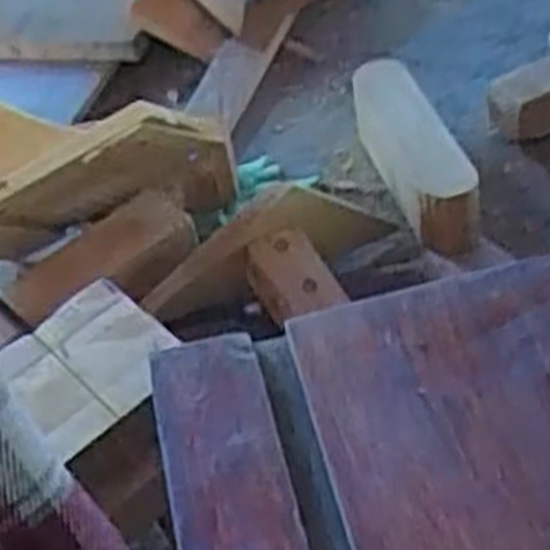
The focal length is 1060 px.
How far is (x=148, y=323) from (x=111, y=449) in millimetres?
90

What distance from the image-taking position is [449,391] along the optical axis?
50.3cm

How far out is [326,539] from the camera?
457 mm

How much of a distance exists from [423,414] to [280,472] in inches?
2.88

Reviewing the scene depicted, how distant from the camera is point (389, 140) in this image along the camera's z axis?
903 mm

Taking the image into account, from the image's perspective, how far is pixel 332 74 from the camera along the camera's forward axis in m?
1.048

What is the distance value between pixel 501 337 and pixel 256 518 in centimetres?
15.5

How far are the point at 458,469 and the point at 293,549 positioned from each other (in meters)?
0.083

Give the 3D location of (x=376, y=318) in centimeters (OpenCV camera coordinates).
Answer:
(5.3, 2.2, 54.9)

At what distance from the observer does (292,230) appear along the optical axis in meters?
0.735

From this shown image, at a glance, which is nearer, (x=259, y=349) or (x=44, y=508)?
(x=44, y=508)

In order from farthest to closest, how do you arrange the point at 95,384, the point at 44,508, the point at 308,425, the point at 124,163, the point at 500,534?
the point at 124,163 → the point at 95,384 → the point at 308,425 → the point at 500,534 → the point at 44,508

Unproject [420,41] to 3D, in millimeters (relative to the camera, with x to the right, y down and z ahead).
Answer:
(143, -227, 1054)

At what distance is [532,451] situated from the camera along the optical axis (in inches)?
18.58

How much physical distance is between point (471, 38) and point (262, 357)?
61.3 centimetres

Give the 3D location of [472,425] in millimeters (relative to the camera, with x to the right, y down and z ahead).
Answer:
(92, 70, 486)

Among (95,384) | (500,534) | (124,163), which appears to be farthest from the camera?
(124,163)

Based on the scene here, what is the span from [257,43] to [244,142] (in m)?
0.118

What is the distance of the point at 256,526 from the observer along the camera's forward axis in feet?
1.525

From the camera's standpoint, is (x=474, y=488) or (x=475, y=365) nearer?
(x=474, y=488)

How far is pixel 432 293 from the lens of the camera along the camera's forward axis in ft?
1.811

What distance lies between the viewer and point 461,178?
792mm

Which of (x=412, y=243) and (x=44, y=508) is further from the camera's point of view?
(x=412, y=243)
